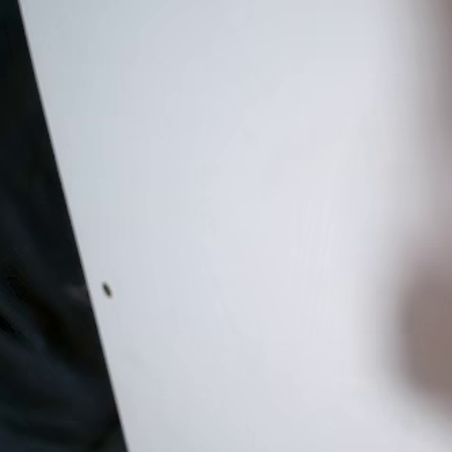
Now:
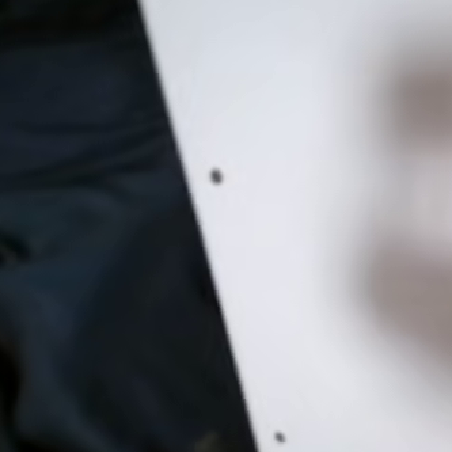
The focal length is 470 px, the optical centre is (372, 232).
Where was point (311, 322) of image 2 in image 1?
[130, 170]
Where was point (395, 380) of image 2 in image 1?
[217, 273]
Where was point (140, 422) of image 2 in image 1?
[5, 265]
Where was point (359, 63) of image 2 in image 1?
out of view
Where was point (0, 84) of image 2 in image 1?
out of view
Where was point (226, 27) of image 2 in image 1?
out of view
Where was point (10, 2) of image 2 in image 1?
out of view
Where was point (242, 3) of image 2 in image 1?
out of view
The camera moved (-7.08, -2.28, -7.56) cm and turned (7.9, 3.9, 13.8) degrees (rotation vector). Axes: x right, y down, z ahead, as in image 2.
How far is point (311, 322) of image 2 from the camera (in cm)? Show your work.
In image 1: (130, 170)
Lens distortion: small
Corrected for the turn = (130, 170) rotated by (-7.9, -3.9, -13.8) degrees = (88, 299)
Parallax in x = 88 - 311 = -223 px
Pixels from centre = 88 - 372 = -284 px
Depth = (focal length × move right - pixels from centre × move ahead) / parallax = (470 × (-7.08) - (-284) × (-7.56)) / (-223) = (-3327.6 - 2147.04) / (-223) = -5474.64 / (-223) = 24.5 cm
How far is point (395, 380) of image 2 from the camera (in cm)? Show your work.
In image 1: (217, 273)
Lens distortion: small
Corrected for the turn = (217, 273) rotated by (-7.9, -3.9, -13.8) degrees = (199, 383)
Parallax in x = 199 - 395 = -196 px
Pixels from centre = 199 - 372 = -173 px
Depth = (focal length × move right - pixels from centre × move ahead) / parallax = (470 × (-7.08) - (-173) × (-7.56)) / (-196) = (-3327.6 - 1307.88) / (-196) = -4635.48 / (-196) = 23.7 cm
